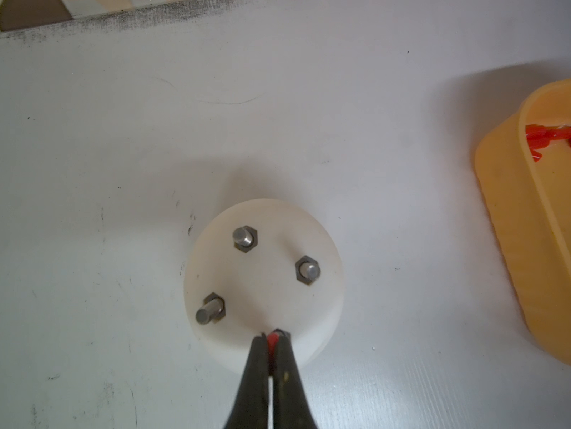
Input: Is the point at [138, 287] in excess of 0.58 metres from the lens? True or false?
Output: false
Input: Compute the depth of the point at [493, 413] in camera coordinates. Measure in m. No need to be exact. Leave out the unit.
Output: 0.23
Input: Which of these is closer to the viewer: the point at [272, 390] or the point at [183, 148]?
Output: point at [272, 390]
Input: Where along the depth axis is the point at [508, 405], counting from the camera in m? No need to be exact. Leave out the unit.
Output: 0.24
